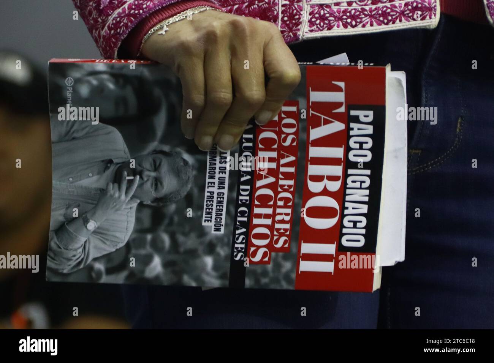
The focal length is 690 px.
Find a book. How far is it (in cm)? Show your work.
Pixel: (234, 195)
Edge pixels: (54, 177), (404, 187)
Span in the image = √((404 - 54)² + (187 - 177)²) = 350 px
True span ≈ 24.1 cm
Distance from the camera = focal length × true span / span in the image = 690 × 24.1 / 350 = 47.5 cm
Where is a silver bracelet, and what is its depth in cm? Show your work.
Pixel: (174, 20)
Edge pixels: (137, 52), (210, 6)
Span in the image = √((210 - 137)² + (52 - 6)²) = 86 px
True span ≈ 5.7 cm
Distance from the camera = focal length × true span / span in the image = 690 × 5.7 / 86 = 45.7 cm
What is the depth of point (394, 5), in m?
0.472
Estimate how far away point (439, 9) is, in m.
0.477
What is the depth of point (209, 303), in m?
0.529
